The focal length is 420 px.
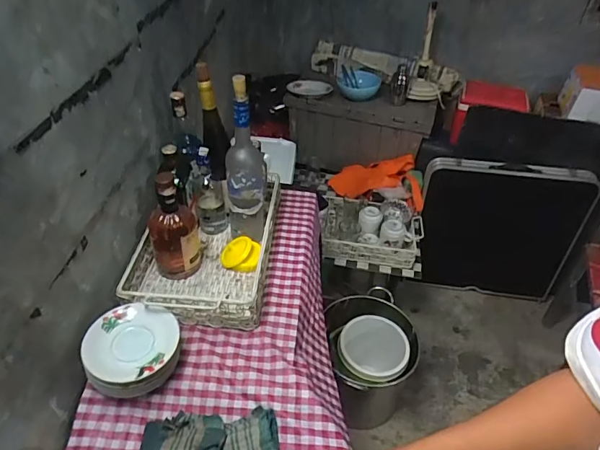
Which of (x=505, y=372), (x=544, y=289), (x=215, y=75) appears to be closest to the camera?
(x=215, y=75)

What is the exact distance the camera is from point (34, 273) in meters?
0.572

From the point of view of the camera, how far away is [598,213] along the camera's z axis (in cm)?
158.4

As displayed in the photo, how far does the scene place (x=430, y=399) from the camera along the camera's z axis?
1533 millimetres

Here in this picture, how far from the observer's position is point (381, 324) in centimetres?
139.5

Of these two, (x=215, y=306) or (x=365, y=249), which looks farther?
(x=365, y=249)

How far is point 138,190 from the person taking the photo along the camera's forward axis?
0.888 meters

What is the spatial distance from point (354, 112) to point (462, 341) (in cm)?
103.6

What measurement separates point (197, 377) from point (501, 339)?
4.877 ft

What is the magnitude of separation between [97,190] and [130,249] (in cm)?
18.8

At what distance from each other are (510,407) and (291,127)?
1.513m

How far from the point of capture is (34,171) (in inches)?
21.90

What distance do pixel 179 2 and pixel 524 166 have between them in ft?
4.250

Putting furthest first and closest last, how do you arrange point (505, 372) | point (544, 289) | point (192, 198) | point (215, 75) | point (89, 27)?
1. point (544, 289)
2. point (505, 372)
3. point (215, 75)
4. point (192, 198)
5. point (89, 27)

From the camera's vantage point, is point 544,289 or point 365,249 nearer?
point 365,249

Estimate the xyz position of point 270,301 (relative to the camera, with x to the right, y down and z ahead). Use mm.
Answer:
(-60, 153, 851)

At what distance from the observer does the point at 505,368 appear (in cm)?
165.6

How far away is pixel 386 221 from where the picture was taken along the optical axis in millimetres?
1450

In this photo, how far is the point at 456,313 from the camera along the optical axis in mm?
1833

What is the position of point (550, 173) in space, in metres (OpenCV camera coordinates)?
(0.937, -0.193, 1.580)

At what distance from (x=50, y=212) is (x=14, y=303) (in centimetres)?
13.2

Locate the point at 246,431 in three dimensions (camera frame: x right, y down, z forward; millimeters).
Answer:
(-85, 332, 679)

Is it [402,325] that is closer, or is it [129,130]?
[129,130]
